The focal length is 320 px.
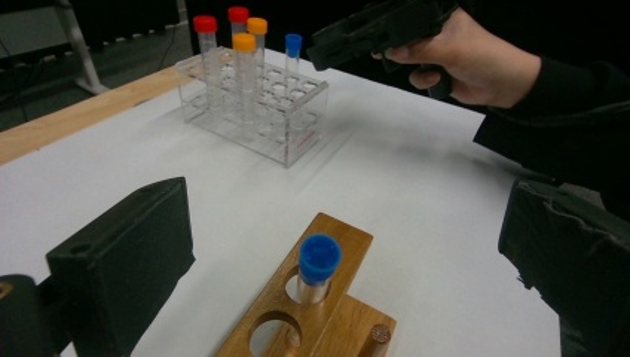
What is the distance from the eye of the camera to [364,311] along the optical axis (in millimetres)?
222

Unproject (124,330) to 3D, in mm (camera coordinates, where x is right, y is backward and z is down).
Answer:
(-38, -64, 30)

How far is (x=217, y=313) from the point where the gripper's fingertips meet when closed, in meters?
0.164

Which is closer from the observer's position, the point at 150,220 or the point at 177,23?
the point at 150,220

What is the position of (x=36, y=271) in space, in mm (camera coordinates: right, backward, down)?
(-207, -238, 69)

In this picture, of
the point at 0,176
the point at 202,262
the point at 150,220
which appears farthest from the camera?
the point at 0,176

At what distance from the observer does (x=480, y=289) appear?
0.855ft

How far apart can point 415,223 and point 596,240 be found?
25.1cm

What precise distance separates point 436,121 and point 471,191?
145mm

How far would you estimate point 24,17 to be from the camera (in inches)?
52.69

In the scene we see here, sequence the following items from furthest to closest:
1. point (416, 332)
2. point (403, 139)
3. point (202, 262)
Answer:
point (403, 139), point (202, 262), point (416, 332)

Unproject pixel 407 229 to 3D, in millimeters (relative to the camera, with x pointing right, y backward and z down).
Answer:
(87, -302, 47)

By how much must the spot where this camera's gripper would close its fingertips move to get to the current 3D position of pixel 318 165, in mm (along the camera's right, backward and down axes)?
(-6, -247, -22)

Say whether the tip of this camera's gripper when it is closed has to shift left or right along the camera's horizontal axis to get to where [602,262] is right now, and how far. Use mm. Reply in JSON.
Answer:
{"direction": "right", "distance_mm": 46}

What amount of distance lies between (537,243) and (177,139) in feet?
1.222

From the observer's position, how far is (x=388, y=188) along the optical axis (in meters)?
0.344

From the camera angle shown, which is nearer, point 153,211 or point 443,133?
point 153,211

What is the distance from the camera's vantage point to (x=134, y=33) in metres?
2.226

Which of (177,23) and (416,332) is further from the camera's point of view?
(177,23)

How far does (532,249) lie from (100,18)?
258.1 cm

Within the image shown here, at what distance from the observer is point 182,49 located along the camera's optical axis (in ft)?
7.080

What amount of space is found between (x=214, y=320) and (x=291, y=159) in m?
0.182

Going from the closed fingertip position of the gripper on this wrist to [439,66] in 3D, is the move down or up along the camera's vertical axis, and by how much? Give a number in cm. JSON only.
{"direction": "up", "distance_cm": 11.6}

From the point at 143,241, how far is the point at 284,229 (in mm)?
223

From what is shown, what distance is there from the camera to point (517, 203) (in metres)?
0.081

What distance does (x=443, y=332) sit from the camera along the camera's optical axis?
231 mm

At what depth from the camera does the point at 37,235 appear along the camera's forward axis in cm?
26.1
